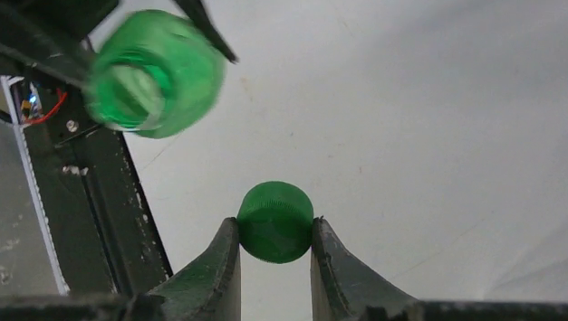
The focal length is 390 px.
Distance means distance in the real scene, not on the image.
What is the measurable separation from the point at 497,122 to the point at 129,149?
43.5cm

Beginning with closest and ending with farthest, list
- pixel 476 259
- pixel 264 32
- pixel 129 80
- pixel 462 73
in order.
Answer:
pixel 129 80 → pixel 476 259 → pixel 462 73 → pixel 264 32

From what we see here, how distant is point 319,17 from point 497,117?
9.58 inches

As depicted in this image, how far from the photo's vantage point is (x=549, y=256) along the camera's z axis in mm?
398

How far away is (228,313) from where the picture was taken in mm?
89

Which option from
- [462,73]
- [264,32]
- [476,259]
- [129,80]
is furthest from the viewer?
[264,32]

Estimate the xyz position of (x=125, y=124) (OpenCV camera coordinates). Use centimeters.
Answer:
(-6.2, -1.4, 15.1)

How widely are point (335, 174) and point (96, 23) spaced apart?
0.29 m

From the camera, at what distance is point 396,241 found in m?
0.42

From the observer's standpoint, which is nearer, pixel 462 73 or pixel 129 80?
pixel 129 80

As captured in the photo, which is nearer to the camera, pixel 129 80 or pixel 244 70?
pixel 129 80

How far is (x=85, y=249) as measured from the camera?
453 mm

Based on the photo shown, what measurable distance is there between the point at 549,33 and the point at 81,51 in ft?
1.63

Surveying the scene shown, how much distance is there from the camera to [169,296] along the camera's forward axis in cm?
7.6

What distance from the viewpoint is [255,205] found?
0.13m

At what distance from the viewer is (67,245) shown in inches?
17.97

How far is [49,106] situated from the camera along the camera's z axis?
0.50m

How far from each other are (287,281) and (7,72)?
15.30 inches

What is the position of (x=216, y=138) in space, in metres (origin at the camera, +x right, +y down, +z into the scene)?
(-0.082, -0.026, 0.474)

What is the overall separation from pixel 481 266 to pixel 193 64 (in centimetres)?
37.0

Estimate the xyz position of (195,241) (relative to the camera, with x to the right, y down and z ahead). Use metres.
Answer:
(-0.102, 0.094, 0.445)

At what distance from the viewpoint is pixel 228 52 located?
0.764ft

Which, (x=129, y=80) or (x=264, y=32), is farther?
(x=264, y=32)
